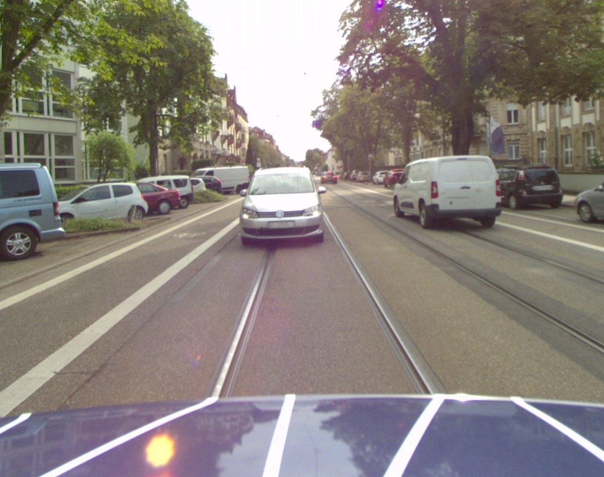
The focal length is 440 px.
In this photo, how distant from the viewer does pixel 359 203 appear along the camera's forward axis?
21472mm

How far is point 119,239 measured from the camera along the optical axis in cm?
1194

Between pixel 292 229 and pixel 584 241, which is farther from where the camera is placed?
pixel 584 241

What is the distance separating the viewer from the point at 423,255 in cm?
859

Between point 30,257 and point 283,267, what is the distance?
525 cm

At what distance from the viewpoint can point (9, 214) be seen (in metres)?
8.57

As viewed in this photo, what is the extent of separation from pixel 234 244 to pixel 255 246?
2.62ft

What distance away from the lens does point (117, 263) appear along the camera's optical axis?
29.3ft

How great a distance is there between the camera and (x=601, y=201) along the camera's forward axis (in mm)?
11550

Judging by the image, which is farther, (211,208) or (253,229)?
(211,208)

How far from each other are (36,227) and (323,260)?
5.87 m

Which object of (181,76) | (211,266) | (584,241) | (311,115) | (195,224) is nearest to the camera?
(211,266)

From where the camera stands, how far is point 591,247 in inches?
363

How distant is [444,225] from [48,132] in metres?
23.1

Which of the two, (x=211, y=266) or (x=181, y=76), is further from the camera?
(x=181, y=76)

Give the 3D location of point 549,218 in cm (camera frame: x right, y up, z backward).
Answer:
(797, 72, -1453)

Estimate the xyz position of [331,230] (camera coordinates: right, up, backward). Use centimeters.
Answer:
(81, 27, -1251)

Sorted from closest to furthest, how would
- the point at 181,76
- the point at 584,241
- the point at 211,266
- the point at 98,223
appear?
the point at 211,266
the point at 584,241
the point at 98,223
the point at 181,76

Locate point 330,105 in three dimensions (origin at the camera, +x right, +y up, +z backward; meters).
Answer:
(4.41, 20.93, -66.94)

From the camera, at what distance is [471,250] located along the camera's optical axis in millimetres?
9009

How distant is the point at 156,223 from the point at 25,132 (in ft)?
44.6

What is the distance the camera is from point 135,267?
850 centimetres

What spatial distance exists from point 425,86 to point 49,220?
21075 mm
